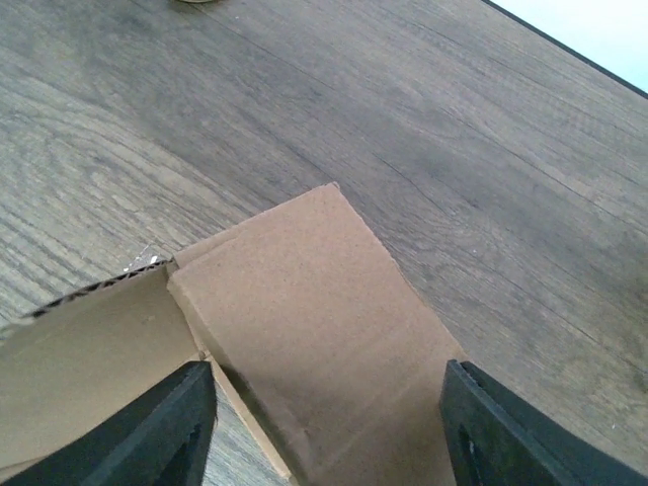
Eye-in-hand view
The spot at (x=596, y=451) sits 5.7 cm from the camera.
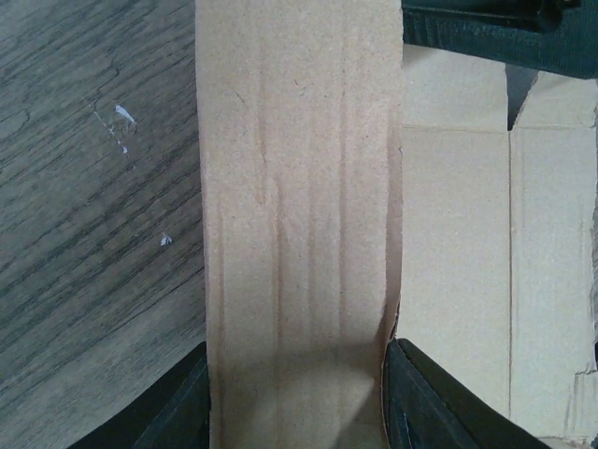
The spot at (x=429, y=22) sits 11.1 cm from the camera.
